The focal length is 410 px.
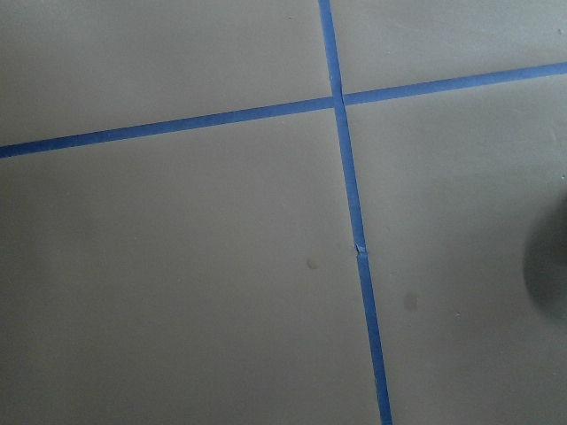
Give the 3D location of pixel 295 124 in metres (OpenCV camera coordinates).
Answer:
(0.010, -0.080, 0.362)

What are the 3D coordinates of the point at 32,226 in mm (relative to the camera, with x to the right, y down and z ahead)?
(-221, 10, 362)

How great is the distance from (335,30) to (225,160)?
0.149 m

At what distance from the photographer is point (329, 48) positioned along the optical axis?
361mm

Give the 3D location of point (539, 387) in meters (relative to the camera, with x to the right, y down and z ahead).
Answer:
(0.230, 0.155, 0.368)

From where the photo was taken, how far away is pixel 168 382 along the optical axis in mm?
365

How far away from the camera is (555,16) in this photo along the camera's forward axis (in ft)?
1.186

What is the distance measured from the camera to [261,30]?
361 millimetres

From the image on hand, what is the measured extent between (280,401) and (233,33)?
0.328 meters

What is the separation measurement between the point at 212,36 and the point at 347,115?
0.137 metres

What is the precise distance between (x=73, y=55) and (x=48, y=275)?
195mm

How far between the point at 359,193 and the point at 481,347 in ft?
0.577

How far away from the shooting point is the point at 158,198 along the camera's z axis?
0.362 meters

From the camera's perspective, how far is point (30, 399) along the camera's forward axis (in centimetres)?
36.4

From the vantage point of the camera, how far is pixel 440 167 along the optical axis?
0.364 m

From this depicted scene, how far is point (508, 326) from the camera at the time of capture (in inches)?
14.43

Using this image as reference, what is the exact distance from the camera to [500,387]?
36.7cm

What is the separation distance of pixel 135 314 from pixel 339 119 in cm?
24.9
